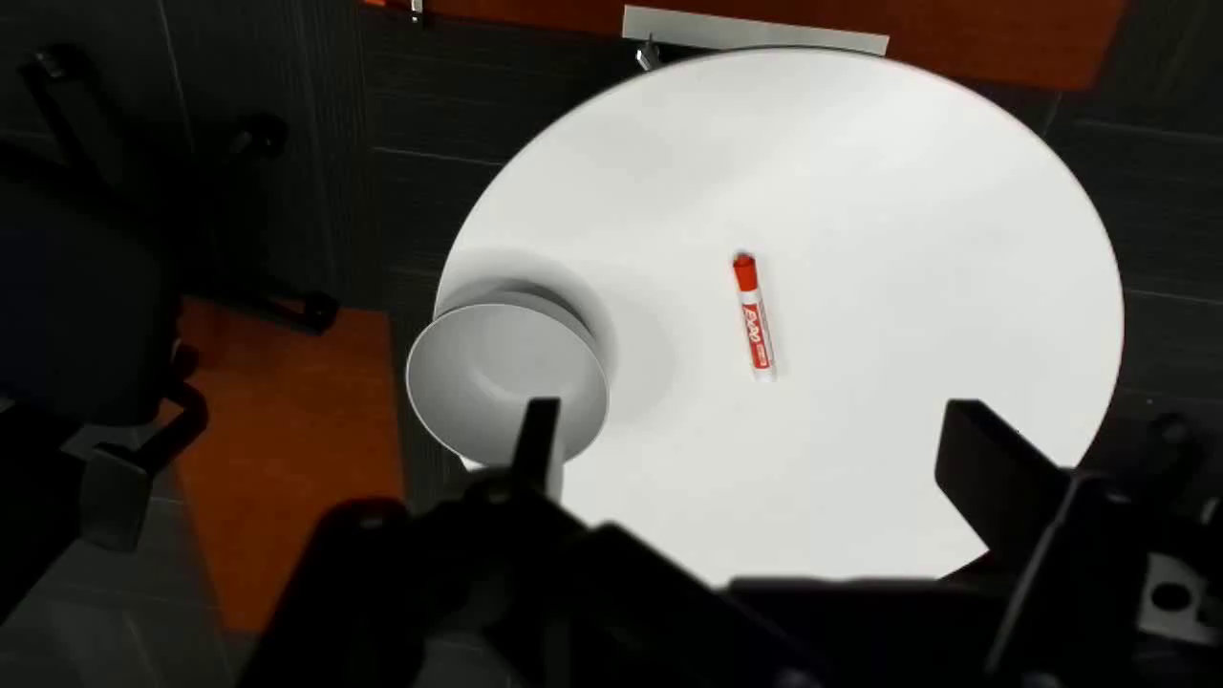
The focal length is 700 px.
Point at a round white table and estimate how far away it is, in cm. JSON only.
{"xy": [955, 192], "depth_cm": 53.0}
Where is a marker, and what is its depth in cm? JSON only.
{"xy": [755, 320], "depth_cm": 59.1}
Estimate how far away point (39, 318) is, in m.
0.999
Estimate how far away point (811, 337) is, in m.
0.604
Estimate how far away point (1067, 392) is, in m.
0.613
